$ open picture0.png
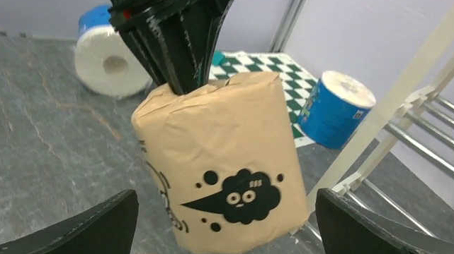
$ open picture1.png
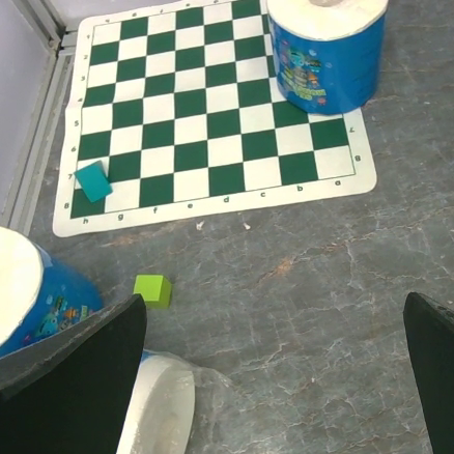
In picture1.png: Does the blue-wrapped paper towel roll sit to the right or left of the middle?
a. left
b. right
b. right
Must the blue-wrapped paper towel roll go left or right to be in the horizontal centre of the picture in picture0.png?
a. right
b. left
b. left
